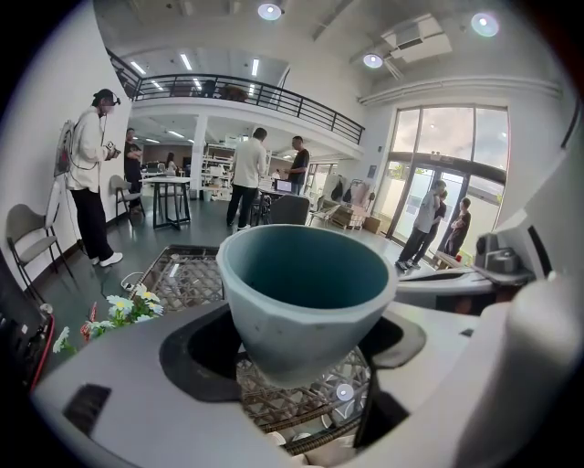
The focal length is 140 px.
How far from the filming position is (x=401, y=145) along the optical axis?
10.744 ft

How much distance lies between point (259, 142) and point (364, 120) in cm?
480.9

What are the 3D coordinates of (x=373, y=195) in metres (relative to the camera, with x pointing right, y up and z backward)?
(2.598, 1.222, -3.986)

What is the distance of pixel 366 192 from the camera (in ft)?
13.53

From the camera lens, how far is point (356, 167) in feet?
14.69

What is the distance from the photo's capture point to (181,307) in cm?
25.9

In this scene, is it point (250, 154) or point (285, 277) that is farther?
point (250, 154)

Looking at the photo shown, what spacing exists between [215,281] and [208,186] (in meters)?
4.05

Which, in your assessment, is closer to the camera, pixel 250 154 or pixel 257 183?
pixel 250 154

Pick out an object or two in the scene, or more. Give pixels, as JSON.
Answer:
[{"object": "teal cup", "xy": [305, 297]}]

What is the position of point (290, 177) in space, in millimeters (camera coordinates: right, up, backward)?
(-45, 1040, -2481)

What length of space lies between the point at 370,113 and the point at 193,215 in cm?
633.6

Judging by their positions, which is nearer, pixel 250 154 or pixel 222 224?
pixel 250 154

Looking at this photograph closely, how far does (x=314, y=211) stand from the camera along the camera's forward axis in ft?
8.55

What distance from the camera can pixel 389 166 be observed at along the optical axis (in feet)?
12.26

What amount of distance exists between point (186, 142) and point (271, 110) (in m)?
3.17

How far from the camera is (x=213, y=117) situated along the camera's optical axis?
269.1 centimetres

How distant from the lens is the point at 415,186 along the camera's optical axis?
306.6cm
